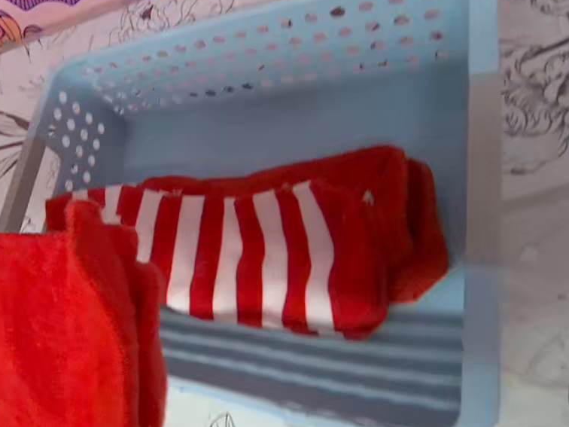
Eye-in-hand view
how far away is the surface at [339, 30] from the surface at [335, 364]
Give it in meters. About 0.178 meters, straight-line.
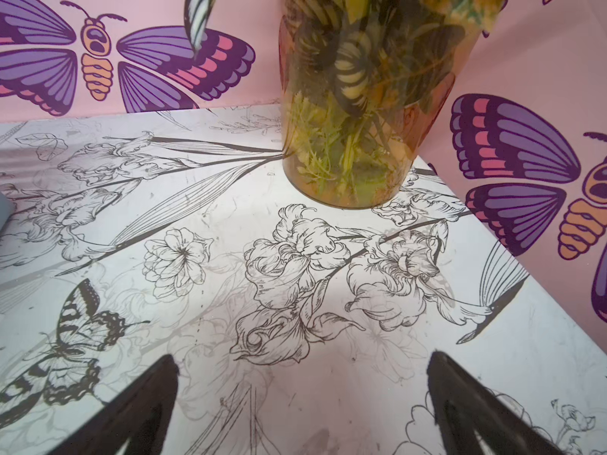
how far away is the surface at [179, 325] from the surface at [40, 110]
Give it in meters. About 0.378 meters, straight-line.
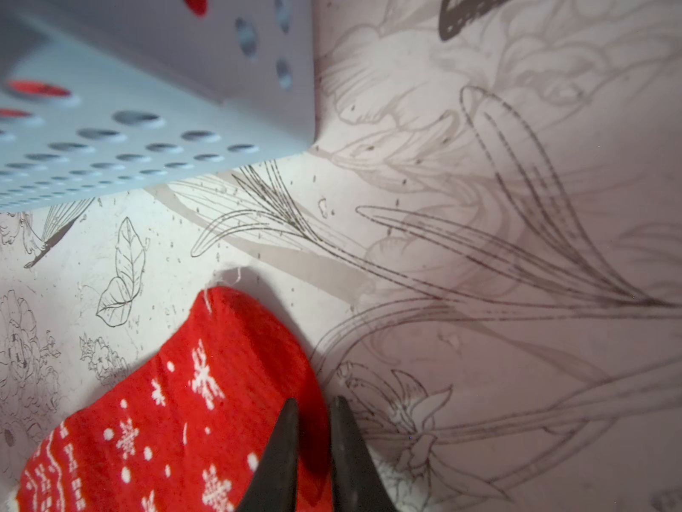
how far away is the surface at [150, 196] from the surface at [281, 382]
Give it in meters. About 0.111 meters, straight-line.
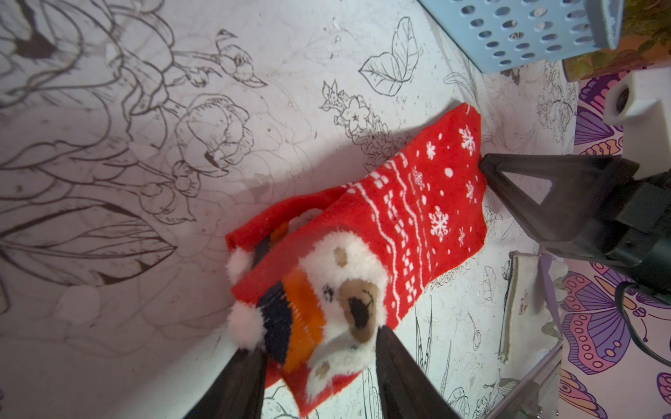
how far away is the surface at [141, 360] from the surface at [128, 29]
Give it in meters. About 0.111 meters, straight-line.
